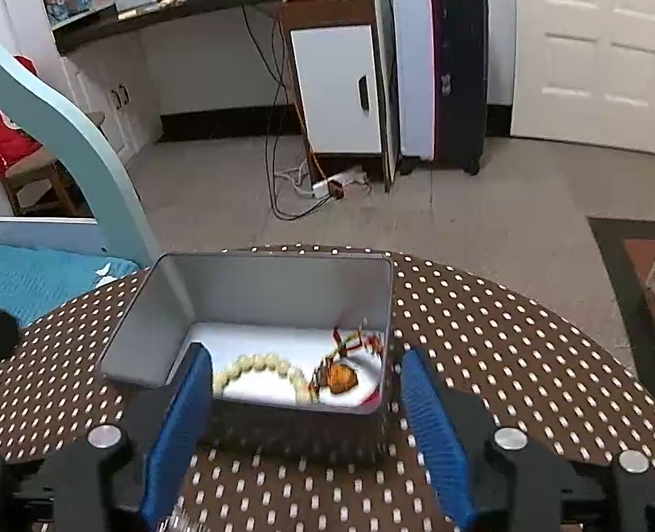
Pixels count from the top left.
(1) How far back is the surface at (174, 150) relative to the surface at (627, 35), as seen by the camera, in meters?
Solution: 0.80 meters
(2) Find the distance between the surface at (580, 207) and the camera. In meters, please.
Solution: 1.47 meters
(3) The surface at (136, 327) — depth, in meters?
Solution: 0.24 meters
(4) the surface at (563, 395) or the surface at (203, 196) nearer to camera
Solution: The surface at (563, 395)
(5) Next, the distance between the surface at (563, 395) and the surface at (203, 196). In meters, please.
Solution: 1.73 meters
(6) Estimate depth: the surface at (424, 159). In meters, please.
Solution: 1.70 meters
